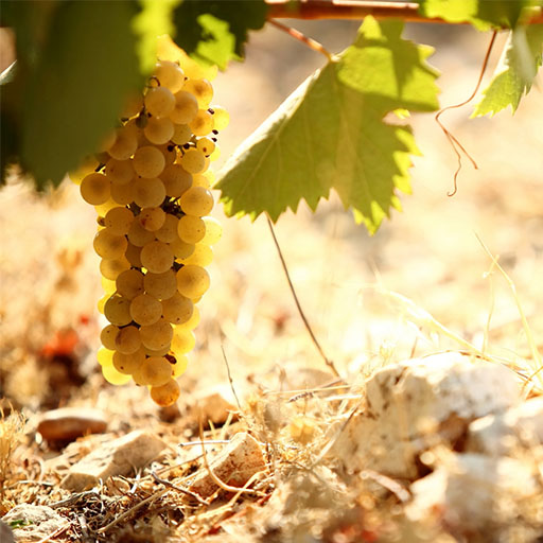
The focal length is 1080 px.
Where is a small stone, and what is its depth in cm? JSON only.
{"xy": [421, 409], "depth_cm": 47.9}
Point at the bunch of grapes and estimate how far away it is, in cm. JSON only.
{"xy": [155, 227], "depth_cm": 51.2}
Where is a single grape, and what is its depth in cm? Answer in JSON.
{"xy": [157, 257], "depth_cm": 51.5}
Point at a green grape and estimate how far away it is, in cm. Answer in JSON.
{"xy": [155, 371], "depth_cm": 53.1}
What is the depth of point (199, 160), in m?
0.521
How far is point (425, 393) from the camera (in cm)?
48.0
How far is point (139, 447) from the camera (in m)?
0.629
